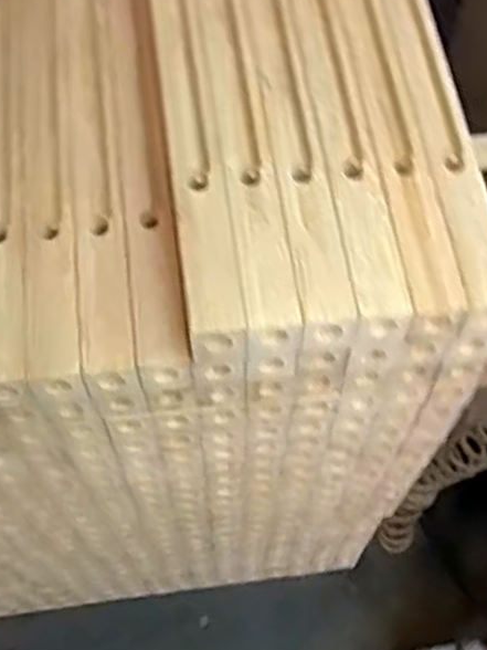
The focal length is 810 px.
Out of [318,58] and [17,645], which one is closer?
[318,58]

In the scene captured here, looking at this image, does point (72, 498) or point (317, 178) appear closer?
point (317, 178)

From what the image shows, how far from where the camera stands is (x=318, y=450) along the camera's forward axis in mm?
479

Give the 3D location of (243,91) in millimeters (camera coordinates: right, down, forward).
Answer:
(0, -114, 420)

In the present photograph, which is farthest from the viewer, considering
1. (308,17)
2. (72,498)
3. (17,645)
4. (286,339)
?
(17,645)

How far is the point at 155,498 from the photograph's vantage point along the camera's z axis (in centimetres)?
52.6

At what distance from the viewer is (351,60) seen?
0.44 metres

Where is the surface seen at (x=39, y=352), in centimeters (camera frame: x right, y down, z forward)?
(-9.2, 1.3, 36.8)

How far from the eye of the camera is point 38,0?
0.50 meters

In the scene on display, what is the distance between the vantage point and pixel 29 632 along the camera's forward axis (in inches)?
57.24

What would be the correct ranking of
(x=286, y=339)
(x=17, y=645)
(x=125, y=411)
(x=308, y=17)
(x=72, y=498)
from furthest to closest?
(x=17, y=645) → (x=72, y=498) → (x=308, y=17) → (x=125, y=411) → (x=286, y=339)

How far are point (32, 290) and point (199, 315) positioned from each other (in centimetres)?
9.2

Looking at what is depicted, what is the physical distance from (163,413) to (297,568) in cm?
47.2

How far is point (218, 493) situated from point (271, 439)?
9.4cm

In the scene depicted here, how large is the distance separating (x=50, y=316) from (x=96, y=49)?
0.18 m

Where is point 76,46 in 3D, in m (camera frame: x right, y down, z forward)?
(-0.093, -0.152, 0.479)

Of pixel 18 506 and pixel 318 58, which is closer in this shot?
pixel 318 58

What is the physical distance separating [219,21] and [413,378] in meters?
0.21

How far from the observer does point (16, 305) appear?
38.2cm

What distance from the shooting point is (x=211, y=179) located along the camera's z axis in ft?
1.27

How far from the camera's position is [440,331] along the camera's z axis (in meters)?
0.36

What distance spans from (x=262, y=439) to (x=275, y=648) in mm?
1129

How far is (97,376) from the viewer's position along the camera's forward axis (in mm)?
365
